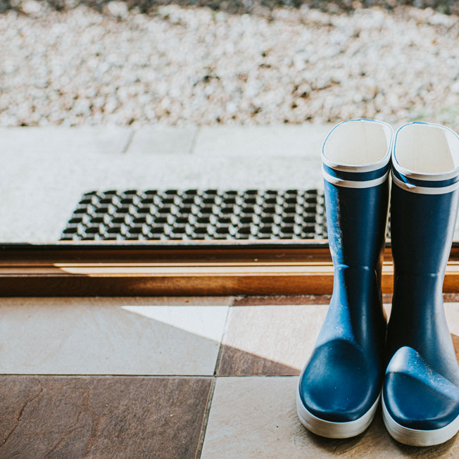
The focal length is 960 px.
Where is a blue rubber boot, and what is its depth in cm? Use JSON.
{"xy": [420, 288], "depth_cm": 105.7}
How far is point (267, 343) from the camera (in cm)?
116.2
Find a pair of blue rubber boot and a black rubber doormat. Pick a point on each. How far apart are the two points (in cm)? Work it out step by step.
Pair of blue rubber boot: at (417, 285), depth ≈ 105.7 cm
Black rubber doormat: at (197, 215), depth ≈ 142.1 cm
Gap in the image plane ≈ 31.6 cm
Depth gap = 142.1 − 105.7 = 36.4 cm
Distance = √(gap in the image plane² + depth gap²) = √(31.6² + 36.4²) = 48.2 cm
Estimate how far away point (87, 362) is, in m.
1.131
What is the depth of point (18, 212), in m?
1.551
